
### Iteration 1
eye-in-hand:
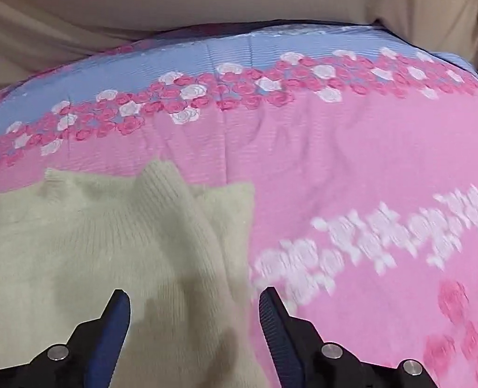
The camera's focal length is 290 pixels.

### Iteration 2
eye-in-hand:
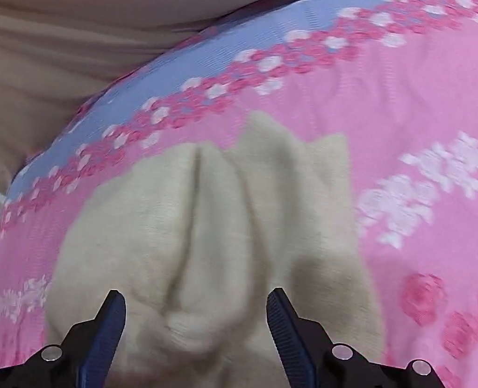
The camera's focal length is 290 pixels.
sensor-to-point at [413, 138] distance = 23.2 cm.
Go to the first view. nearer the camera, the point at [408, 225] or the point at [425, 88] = The point at [408, 225].
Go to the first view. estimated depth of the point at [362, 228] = 23.2 cm.
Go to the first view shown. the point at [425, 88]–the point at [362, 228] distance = 32.5 cm.
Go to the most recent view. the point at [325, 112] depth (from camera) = 29.8 cm.
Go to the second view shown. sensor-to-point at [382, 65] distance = 29.7 cm.
